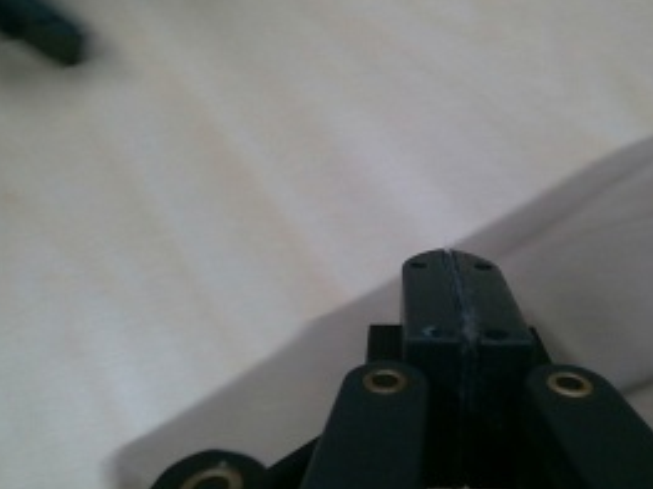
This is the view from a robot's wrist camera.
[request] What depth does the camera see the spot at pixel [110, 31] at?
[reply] 21.7 cm
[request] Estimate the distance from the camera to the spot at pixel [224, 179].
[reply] 17.6 cm
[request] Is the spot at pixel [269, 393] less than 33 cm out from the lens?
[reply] Yes
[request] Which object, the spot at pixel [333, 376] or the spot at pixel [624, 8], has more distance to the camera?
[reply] The spot at pixel [624, 8]
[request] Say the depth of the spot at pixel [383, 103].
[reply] 18.0 cm
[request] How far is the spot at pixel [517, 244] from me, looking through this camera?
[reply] 14.8 cm
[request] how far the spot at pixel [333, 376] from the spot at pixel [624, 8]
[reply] 16.6 cm
